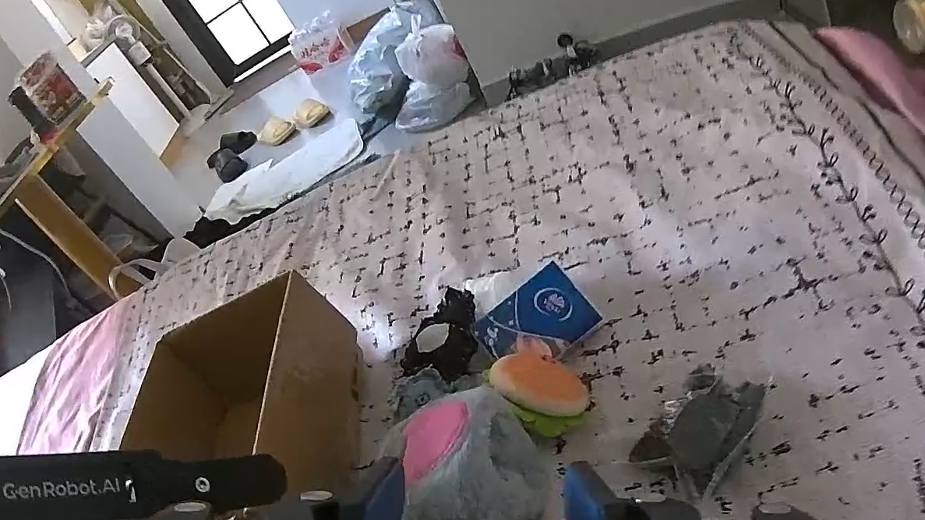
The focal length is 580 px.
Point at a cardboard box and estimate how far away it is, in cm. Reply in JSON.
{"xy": [283, 347], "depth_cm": 34.6}
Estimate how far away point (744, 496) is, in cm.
26.9
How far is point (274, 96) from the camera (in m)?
2.48
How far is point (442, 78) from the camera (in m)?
1.50
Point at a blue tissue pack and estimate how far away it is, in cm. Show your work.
Position in the image: (547, 308)
Edge pixels: (497, 356), (578, 289)
Apparent span = √((578 − 497)² + (356 − 289)²) = 105 px
Physical span ≈ 6.8 cm
Depth = focal length × physical span ÷ apparent span = 580 × 6.8 ÷ 105 = 37.6 cm
